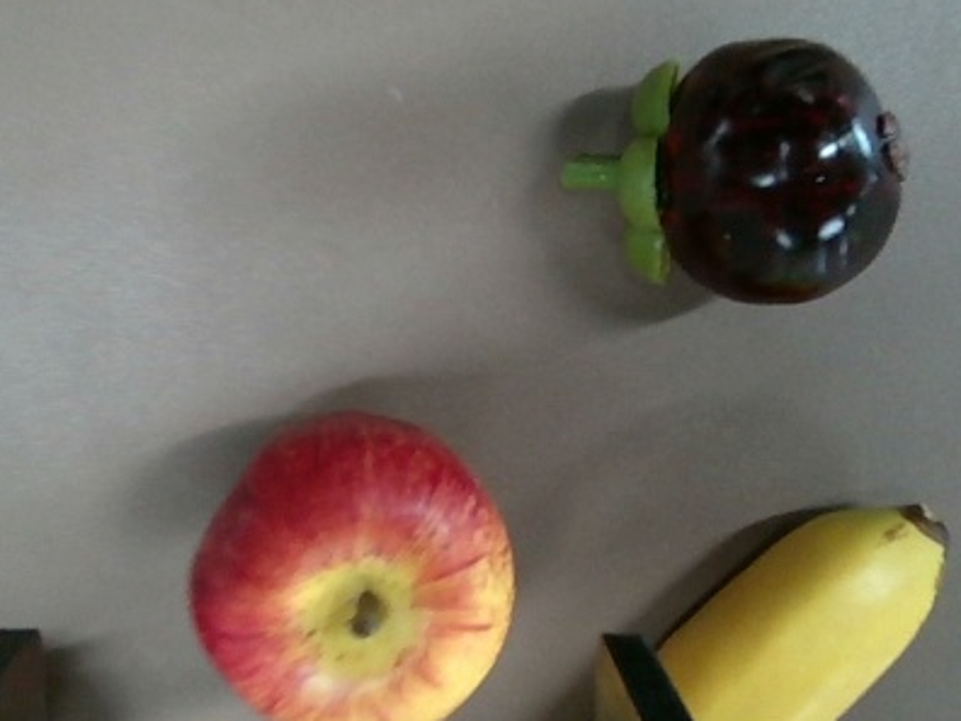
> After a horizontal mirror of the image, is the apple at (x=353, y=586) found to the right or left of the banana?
Right
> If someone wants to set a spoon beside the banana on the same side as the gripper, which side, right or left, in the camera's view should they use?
Left
